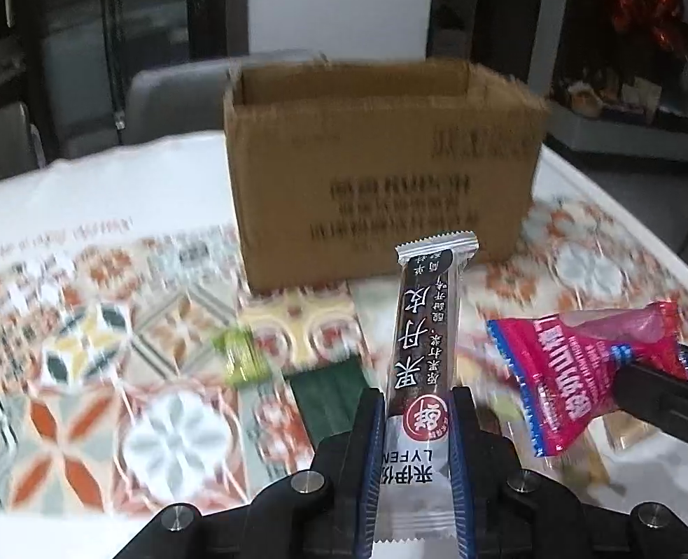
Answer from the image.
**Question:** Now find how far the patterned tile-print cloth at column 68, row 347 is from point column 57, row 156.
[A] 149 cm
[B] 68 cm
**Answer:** A

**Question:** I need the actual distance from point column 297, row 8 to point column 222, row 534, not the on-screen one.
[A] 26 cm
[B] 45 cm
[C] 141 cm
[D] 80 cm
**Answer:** C

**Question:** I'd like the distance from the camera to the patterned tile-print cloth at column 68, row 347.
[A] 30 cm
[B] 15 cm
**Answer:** A

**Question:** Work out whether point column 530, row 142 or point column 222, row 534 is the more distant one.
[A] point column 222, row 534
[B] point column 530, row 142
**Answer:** B

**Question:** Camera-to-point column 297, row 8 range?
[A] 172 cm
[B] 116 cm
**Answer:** B

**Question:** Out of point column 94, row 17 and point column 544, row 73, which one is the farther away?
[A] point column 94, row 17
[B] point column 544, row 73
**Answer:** B

